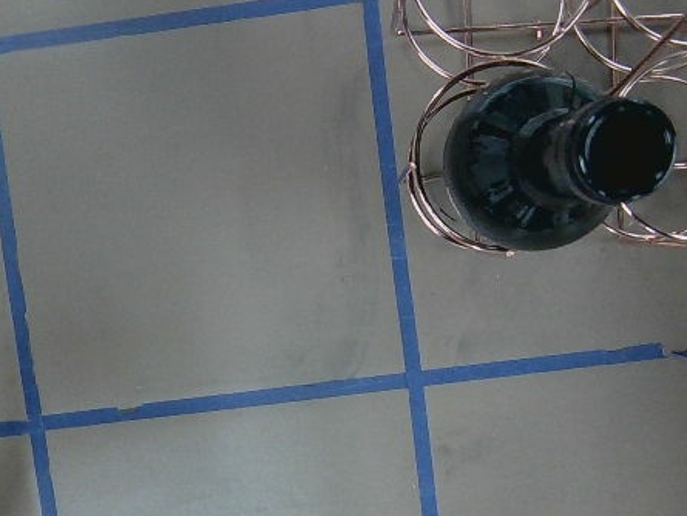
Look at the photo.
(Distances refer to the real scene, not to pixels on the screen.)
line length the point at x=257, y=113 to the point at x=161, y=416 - 0.200 m
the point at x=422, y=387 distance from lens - 0.443 m
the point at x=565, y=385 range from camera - 0.439 m
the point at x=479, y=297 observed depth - 0.440 m
